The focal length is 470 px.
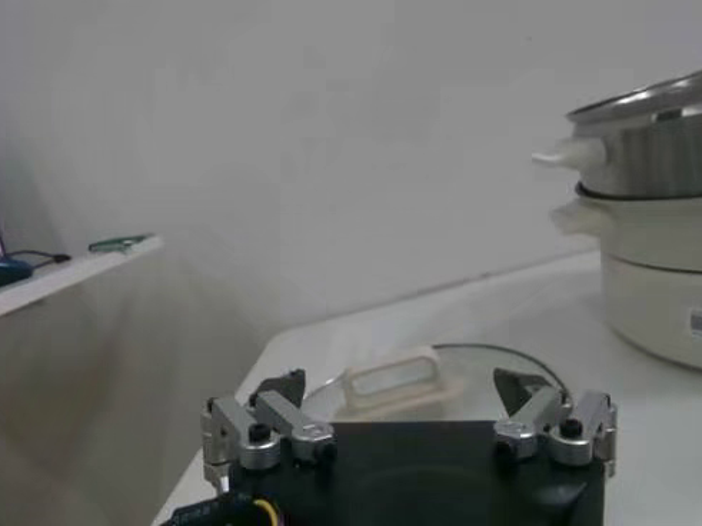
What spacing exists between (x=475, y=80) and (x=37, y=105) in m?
0.677

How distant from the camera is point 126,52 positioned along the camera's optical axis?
0.723 m

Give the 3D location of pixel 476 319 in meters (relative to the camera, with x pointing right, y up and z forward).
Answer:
(0.162, -0.072, 0.594)

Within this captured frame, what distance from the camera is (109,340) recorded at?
0.848m

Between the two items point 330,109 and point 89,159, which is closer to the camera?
point 330,109

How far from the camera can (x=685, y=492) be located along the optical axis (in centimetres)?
26.4

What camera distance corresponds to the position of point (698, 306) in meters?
0.333

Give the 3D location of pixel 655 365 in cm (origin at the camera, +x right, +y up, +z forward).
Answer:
(26.2, -8.8, 38.6)

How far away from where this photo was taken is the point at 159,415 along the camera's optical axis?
873mm

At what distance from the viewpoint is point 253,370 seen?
0.654 metres

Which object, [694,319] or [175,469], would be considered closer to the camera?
[694,319]

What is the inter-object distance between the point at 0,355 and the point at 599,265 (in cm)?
102.9

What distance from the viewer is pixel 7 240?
825mm

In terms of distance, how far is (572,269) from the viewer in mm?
655

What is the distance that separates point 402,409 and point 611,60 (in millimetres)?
575

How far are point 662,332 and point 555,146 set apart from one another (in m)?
0.181

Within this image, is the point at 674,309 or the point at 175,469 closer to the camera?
the point at 674,309

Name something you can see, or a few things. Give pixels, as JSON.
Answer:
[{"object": "glass cover", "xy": [465, 365]}]
